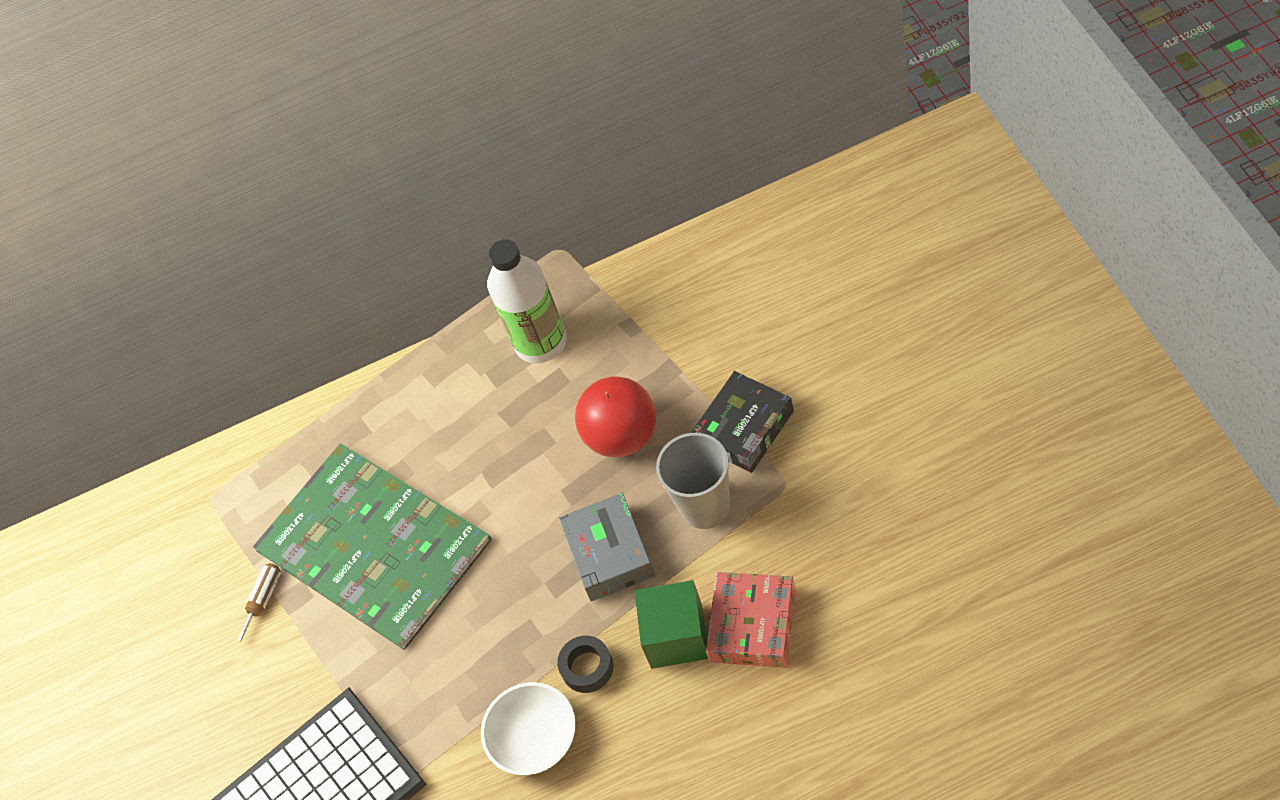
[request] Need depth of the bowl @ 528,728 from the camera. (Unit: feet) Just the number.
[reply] 5.5
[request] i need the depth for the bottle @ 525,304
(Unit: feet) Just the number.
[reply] 5.9
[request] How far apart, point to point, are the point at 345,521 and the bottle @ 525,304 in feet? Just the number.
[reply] 1.0
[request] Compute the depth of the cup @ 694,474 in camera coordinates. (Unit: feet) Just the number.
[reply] 5.8
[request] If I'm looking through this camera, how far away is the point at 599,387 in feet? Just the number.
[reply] 5.9
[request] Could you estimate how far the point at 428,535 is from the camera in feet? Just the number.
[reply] 5.9
